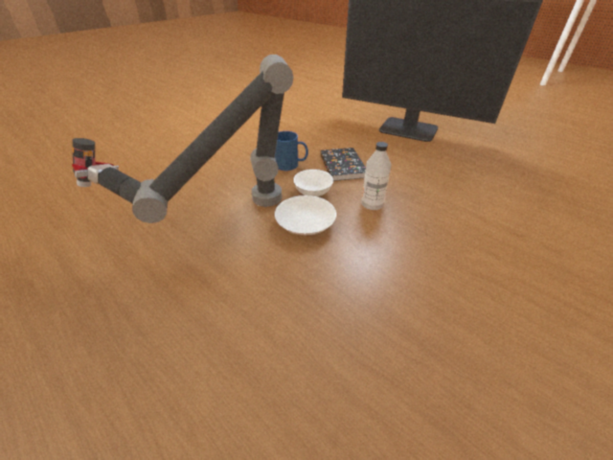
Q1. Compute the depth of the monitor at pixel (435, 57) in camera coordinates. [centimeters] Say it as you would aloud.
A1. one hundred eighteen centimetres

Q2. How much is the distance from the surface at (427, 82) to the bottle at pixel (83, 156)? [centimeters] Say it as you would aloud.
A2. one hundred fifteen centimetres

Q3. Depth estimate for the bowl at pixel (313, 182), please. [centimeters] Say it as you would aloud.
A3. one hundred five centimetres

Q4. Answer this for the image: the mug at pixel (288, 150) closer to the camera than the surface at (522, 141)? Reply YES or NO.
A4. YES

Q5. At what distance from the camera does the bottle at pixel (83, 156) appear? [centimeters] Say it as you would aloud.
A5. seventy-seven centimetres

